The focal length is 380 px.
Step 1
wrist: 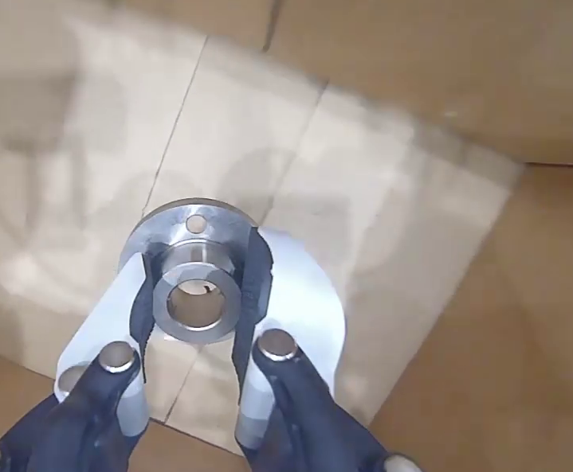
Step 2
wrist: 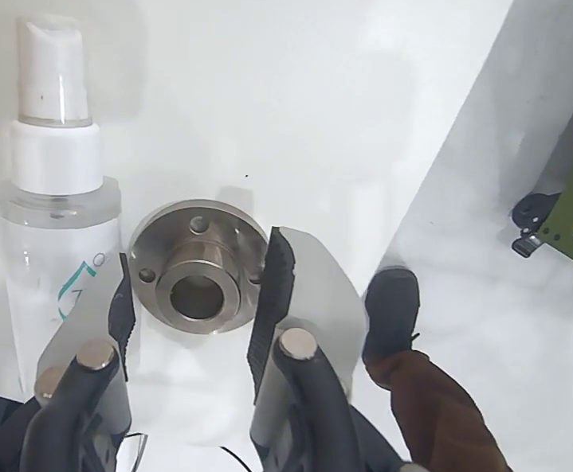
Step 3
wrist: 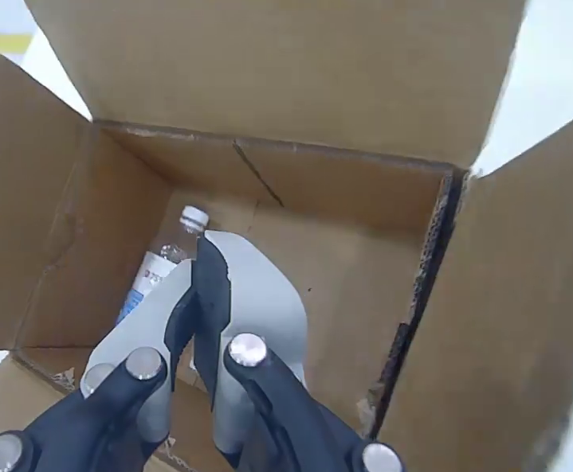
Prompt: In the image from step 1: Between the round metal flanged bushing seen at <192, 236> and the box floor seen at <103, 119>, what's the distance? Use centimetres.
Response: 11.0cm.

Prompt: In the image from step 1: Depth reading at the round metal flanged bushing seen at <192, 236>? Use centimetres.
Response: 12.5cm.

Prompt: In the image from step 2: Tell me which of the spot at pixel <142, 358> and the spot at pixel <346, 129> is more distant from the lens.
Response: The spot at pixel <142, 358>.

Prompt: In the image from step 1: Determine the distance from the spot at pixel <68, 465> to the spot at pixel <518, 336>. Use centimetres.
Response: 18.0cm.

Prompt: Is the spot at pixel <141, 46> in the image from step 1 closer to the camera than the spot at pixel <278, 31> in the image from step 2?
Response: No.

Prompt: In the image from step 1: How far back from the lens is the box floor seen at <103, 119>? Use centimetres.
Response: 19.0cm.

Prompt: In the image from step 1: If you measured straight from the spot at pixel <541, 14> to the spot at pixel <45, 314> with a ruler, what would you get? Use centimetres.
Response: 24.9cm.

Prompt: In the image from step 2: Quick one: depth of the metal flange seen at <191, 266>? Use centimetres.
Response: 11.9cm.

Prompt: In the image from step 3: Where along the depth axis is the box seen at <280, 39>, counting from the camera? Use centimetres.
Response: 21.7cm.

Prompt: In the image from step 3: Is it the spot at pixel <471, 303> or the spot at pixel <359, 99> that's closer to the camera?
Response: The spot at pixel <471, 303>.

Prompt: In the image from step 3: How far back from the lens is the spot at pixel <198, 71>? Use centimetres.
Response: 25.3cm.

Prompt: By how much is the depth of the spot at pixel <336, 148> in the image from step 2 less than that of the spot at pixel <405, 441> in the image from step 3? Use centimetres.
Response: 5.7cm.

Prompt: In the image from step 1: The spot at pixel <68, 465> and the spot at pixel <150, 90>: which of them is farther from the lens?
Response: The spot at pixel <150, 90>.

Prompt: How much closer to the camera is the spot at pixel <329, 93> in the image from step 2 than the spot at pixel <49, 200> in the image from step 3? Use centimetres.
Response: 17.3cm.

